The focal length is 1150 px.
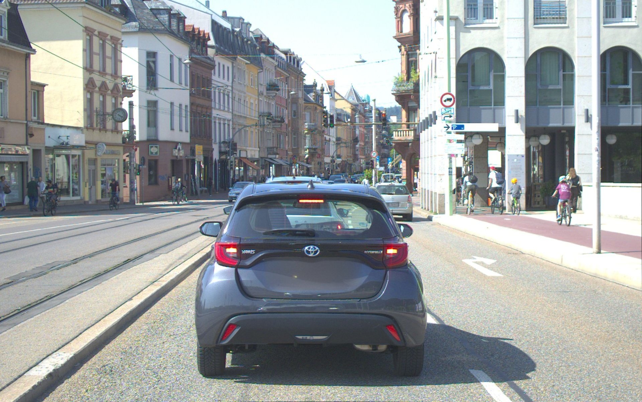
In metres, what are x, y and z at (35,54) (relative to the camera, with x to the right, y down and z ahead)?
(-14.82, -7.41, 59.92)

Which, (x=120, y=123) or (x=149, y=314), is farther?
(x=120, y=123)

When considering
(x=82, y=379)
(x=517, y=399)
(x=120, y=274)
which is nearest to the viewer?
(x=517, y=399)

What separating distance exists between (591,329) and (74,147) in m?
55.3

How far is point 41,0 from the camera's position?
68.9 m

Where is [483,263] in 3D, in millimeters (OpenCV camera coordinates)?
(3047, 1215, 21198)

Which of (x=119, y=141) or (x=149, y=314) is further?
(x=119, y=141)

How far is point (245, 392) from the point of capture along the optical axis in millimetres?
8237

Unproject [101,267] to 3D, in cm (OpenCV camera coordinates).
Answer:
(-365, 117, 1921)

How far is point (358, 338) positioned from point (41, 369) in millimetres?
2420

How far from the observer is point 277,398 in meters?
8.04

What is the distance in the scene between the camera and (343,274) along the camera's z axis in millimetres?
8424

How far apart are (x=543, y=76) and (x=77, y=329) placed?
128 ft

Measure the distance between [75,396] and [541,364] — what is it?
12.9 ft

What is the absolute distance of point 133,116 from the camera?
234ft

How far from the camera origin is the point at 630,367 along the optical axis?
31.4ft

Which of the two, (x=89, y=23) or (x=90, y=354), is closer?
(x=90, y=354)

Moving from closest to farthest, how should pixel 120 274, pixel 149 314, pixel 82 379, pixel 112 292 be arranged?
pixel 82 379
pixel 149 314
pixel 112 292
pixel 120 274

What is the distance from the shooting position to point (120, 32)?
74.4 m

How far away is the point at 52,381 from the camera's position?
26.8 ft

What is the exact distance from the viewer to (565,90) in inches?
1864

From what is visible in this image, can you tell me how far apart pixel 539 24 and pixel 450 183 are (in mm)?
7384

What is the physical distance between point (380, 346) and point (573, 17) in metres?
40.9
